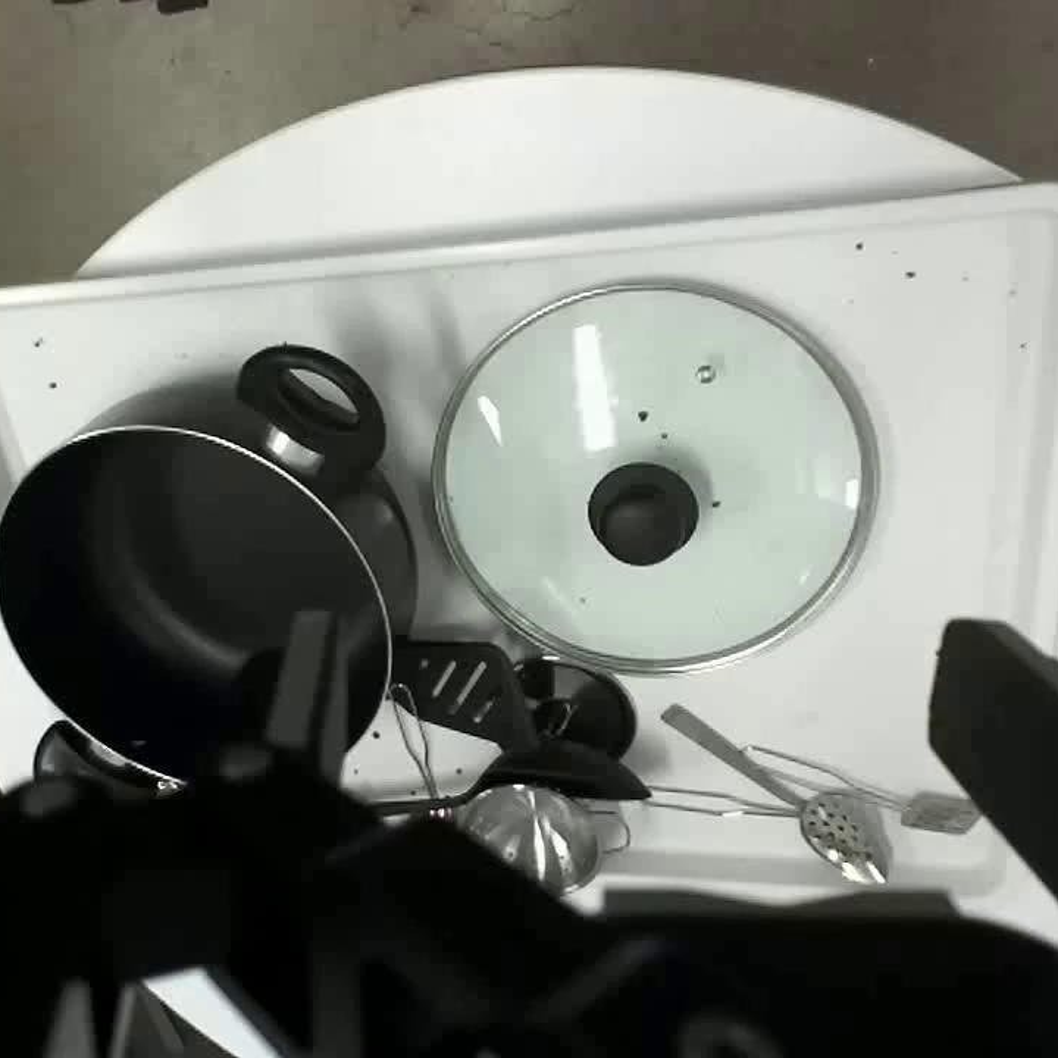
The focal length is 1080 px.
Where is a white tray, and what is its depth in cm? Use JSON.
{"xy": [942, 288], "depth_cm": 54.7}
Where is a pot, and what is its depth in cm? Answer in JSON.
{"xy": [204, 519], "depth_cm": 71.9}
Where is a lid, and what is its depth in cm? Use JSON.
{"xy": [656, 438], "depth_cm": 61.7}
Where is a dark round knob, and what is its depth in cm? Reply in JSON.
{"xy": [642, 504], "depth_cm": 58.1}
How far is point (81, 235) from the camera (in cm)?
138.0
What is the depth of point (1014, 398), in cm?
56.1
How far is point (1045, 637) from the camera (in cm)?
60.5
